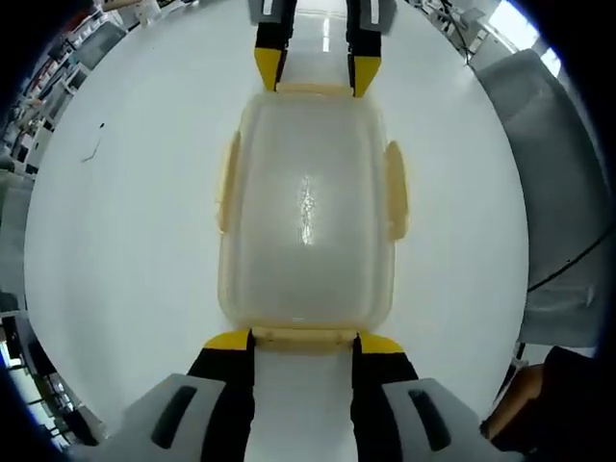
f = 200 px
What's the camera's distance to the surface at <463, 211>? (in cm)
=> 13.5 cm.
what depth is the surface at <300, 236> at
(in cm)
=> 12.3 cm.
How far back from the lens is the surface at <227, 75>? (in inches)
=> 6.0 in.
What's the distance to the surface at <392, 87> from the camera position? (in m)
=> 0.150 m.
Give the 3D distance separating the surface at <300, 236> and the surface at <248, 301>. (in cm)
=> 5.2 cm.
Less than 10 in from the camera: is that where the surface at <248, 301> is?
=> Yes.
